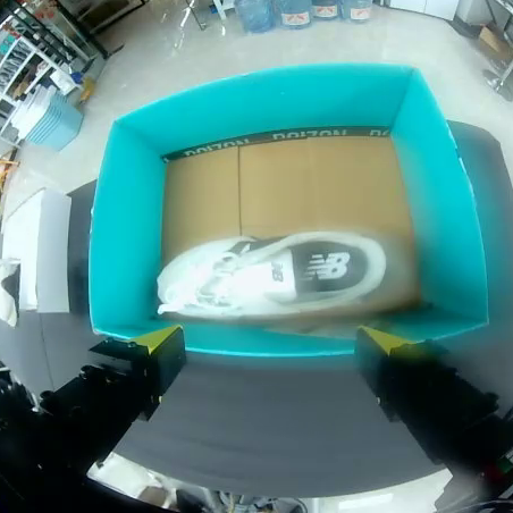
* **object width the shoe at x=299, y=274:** 77mm
